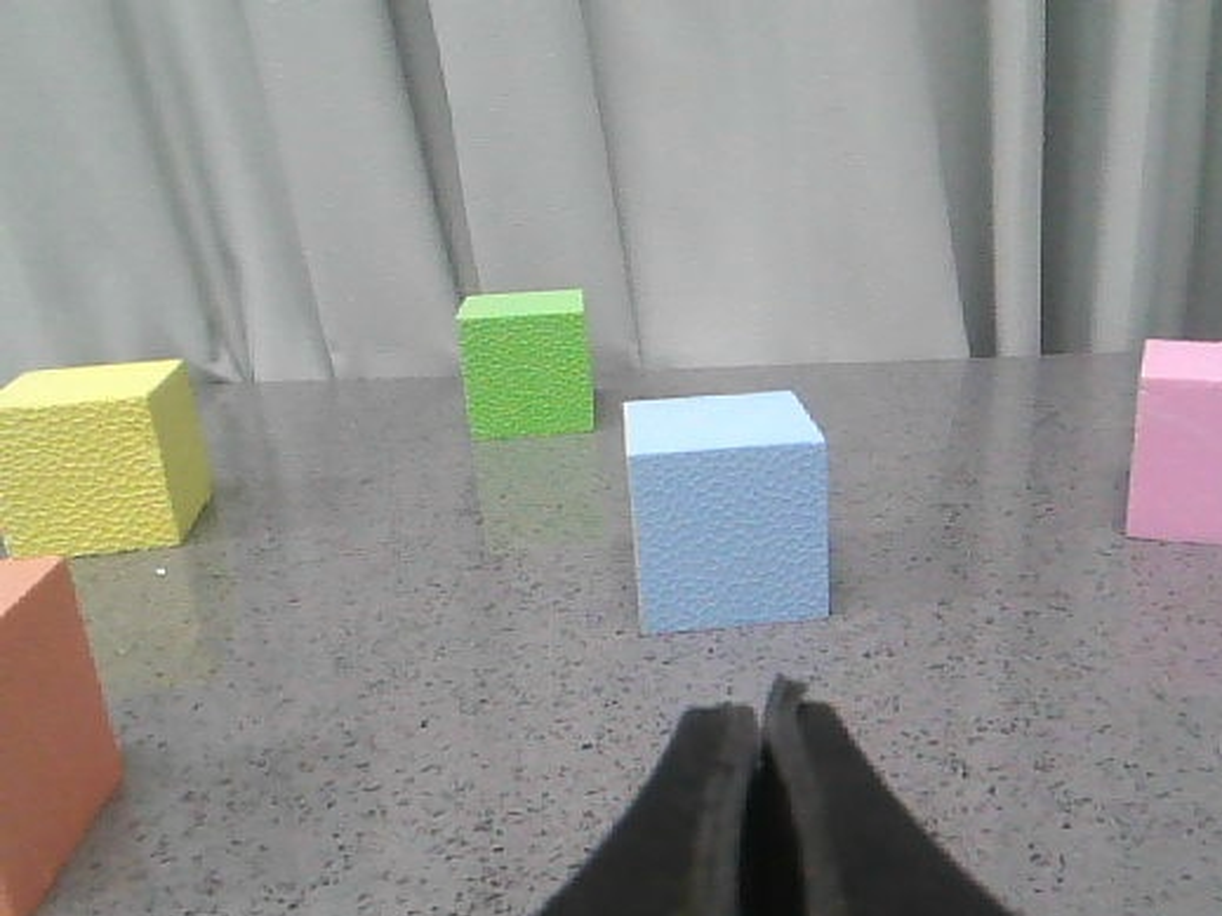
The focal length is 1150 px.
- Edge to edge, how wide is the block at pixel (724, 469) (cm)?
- The block at pixel (724, 469): about 6 cm.
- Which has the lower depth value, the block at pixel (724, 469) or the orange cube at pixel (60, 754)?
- the orange cube
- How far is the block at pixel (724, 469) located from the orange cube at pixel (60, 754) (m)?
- I get 0.18 m.
